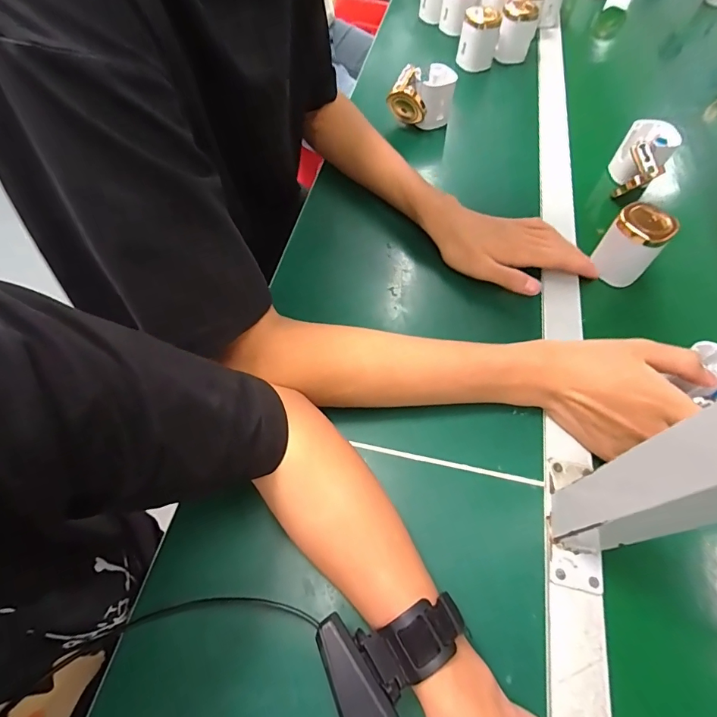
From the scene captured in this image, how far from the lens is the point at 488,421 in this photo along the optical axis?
1.282 feet

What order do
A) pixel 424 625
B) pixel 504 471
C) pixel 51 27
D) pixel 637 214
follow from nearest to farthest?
pixel 51 27
pixel 424 625
pixel 504 471
pixel 637 214

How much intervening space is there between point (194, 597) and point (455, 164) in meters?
0.845

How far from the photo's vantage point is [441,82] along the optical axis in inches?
23.48

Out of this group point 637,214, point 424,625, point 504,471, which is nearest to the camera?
point 424,625

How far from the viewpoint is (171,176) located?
24.7 cm

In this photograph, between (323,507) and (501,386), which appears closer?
(323,507)

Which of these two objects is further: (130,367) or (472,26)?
(472,26)

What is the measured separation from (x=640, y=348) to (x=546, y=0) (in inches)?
30.89

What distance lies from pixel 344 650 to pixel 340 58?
53.62 inches

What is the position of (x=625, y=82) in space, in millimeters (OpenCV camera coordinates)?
(770, -794, 1217)

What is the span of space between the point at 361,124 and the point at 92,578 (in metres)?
0.521

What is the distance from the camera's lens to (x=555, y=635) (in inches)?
12.14

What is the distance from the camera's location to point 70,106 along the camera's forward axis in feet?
0.662

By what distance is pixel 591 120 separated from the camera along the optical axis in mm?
1301

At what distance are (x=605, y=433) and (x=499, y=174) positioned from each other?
65.5 cm

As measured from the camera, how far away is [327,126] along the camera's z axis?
1.771 ft

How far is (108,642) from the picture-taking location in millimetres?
299

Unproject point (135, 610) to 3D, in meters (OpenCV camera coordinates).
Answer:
(-0.160, 0.181, 0.304)

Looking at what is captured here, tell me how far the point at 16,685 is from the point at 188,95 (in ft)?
1.230

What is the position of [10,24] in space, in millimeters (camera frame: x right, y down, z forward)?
(-148, -142, 179)

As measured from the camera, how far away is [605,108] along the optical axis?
1272mm

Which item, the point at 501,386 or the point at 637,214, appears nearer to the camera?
the point at 501,386
